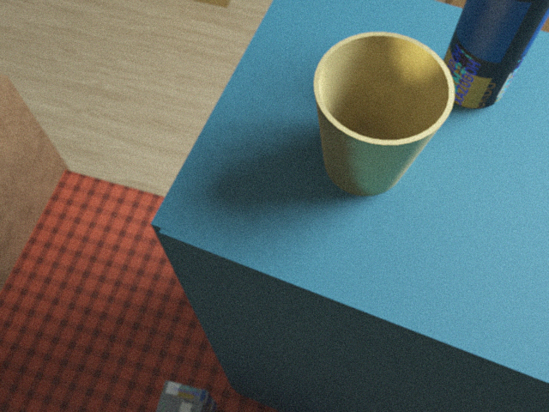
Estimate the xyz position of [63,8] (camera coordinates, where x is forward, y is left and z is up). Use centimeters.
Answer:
(277.5, 102.5, 96.3)

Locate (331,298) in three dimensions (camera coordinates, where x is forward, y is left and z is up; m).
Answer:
(0.381, -0.038, -0.062)

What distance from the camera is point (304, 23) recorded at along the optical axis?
48.6 cm

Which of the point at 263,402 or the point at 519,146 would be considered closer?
the point at 519,146

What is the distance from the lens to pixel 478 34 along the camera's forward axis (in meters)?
0.381

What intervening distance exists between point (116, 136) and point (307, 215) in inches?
85.84

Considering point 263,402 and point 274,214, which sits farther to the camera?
point 263,402

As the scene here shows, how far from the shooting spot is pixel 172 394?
3.057 ft

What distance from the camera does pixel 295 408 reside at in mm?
969

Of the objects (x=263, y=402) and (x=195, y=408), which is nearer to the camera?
(x=195, y=408)

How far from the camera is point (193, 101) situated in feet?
8.288

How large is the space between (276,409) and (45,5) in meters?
2.445

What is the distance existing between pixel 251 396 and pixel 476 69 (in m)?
0.816

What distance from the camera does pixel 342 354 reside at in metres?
0.501

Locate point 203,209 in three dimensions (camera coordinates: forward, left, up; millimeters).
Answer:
(410, 51, -2)

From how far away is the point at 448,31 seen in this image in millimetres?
481

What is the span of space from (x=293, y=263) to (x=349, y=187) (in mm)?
68

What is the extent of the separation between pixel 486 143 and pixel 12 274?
1.089 meters

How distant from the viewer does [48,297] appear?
120.0cm

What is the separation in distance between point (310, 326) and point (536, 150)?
8.69 inches

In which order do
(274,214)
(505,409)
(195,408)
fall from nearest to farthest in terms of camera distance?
(274,214) < (505,409) < (195,408)

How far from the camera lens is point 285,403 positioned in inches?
37.94

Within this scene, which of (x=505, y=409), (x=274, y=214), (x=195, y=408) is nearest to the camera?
(x=274, y=214)
